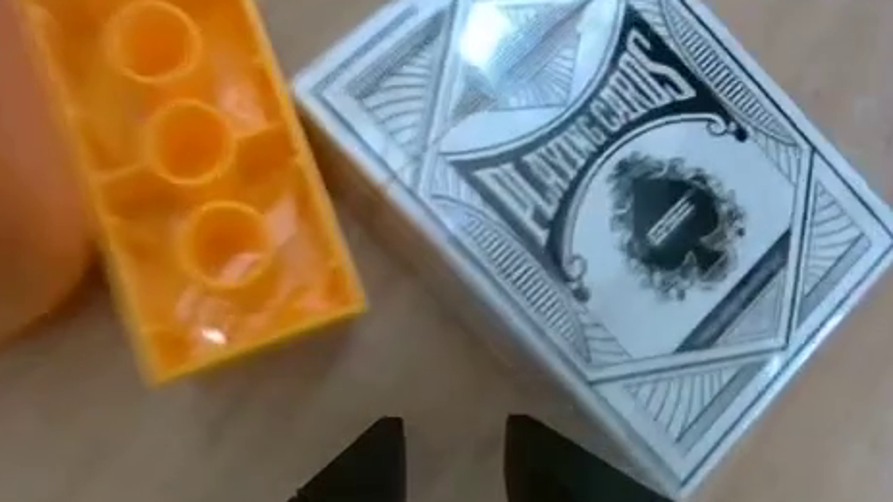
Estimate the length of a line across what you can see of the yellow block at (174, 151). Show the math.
Real size ≈ 3.0 cm
Edge pixels: (88, 182), (292, 109)
Size in the image = √((292 − 88)² + (182 − 109)²) = 217 px
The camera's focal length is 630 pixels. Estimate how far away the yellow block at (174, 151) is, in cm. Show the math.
Depth = focal length × real size ÷ size in the image = 630 × 3.0 ÷ 217 = 8.7 cm
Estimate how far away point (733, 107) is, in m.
0.10
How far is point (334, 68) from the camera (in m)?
0.10
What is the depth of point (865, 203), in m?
0.11
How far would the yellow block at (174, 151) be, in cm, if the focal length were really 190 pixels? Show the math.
Depth = focal length × real size ÷ size in the image = 190 × 3.0 ÷ 217 = 2.6 cm
